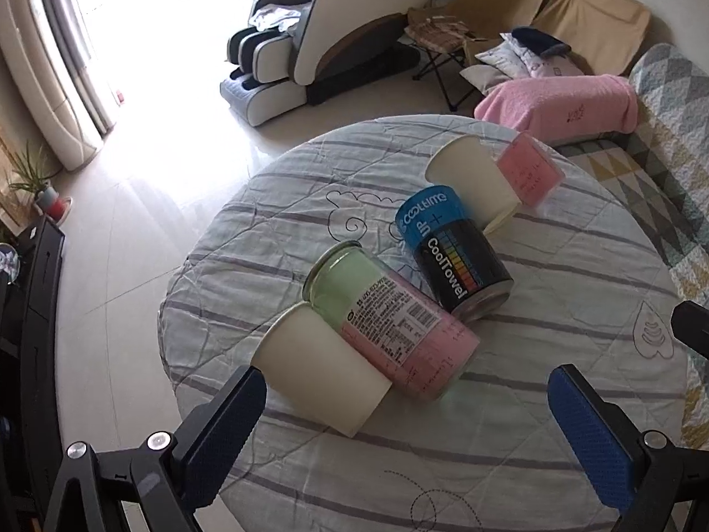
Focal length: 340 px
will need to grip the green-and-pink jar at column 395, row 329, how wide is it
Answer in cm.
6.2 cm
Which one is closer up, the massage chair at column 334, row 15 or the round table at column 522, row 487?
The round table
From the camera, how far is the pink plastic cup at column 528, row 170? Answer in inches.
13.5 in
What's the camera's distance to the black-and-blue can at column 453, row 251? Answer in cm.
27.4 cm
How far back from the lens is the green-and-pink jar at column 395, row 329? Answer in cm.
23.2 cm
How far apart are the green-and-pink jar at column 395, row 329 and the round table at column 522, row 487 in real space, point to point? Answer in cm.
17.2 cm
